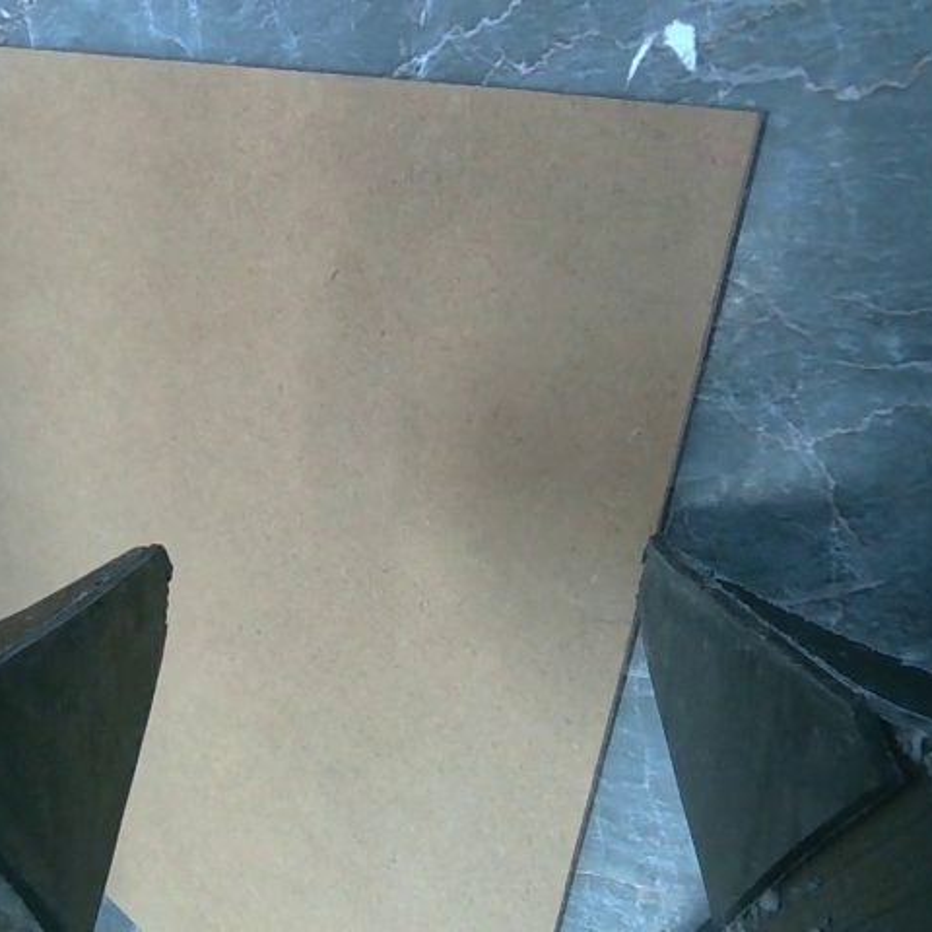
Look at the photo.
Input: Is the brown backing board at pixel 261,319 on the gripper's line, within 0.02m? (Y/N)
Output: N
Input: Along the approach axis, how far is the brown backing board at pixel 261,319 ahead of the jaws in metres?
Output: 0.073
